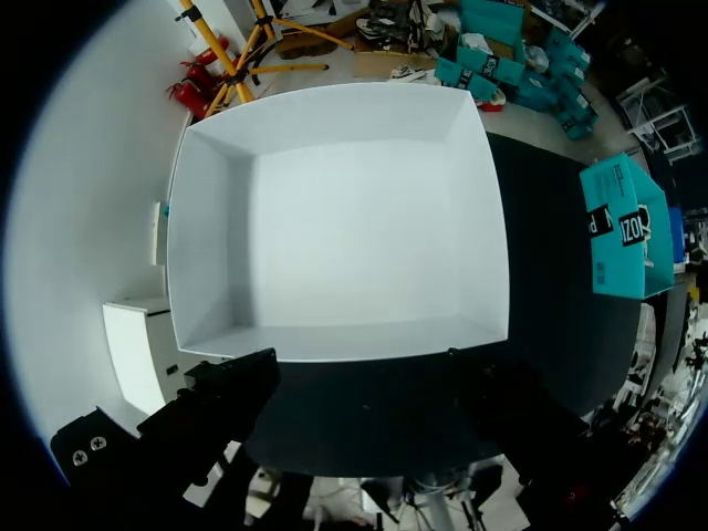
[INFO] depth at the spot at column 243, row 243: 339 mm
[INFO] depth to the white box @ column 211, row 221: 296 mm
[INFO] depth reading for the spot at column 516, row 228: 344 mm
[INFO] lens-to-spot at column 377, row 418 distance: 349 mm
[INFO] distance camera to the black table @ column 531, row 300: 344 mm
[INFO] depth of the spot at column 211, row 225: 296 mm
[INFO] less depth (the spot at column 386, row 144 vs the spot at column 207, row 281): the spot at column 207, row 281
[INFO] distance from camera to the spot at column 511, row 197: 343 mm
